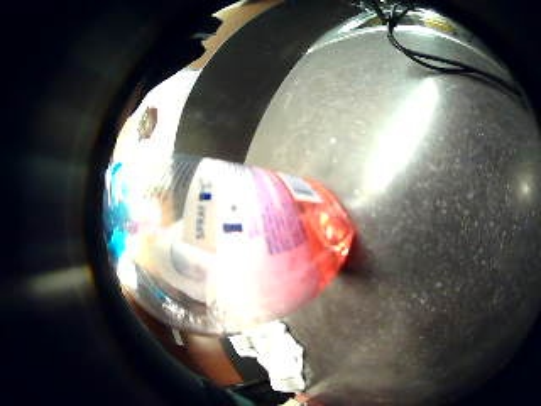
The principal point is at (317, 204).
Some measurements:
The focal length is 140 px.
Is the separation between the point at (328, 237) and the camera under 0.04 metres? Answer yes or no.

No

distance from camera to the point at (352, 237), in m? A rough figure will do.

0.09 metres

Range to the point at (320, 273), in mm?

64 millimetres

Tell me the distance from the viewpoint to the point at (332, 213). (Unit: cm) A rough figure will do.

8 centimetres

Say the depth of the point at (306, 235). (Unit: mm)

62 millimetres

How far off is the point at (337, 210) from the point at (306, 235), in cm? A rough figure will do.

3 centimetres

